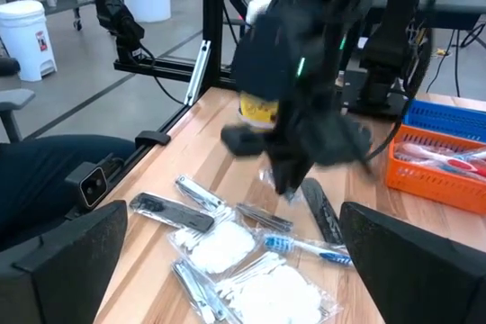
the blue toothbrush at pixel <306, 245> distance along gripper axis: 20.0 centimeters
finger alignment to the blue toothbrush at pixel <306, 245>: 10.9 centimeters right, 16.1 centimeters down
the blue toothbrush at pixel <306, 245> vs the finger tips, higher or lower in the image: lower
